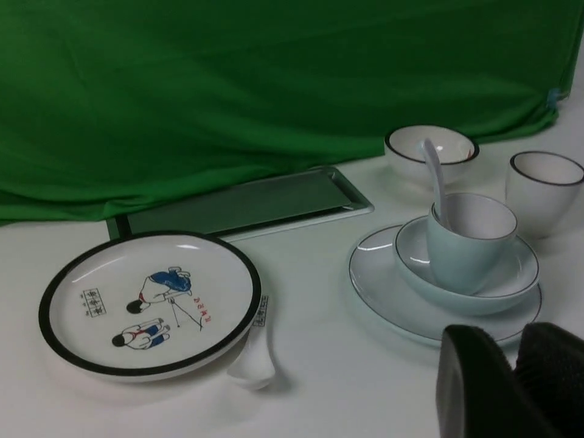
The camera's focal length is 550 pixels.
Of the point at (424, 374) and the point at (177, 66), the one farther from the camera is the point at (177, 66).
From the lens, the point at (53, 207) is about 616 millimeters away.
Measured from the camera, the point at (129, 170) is 641 millimeters away.
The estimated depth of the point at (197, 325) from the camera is 478 millimeters.
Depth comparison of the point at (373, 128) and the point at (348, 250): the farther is the point at (373, 128).
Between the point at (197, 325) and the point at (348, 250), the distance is 189 millimeters.
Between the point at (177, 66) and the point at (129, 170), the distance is 132 millimeters.
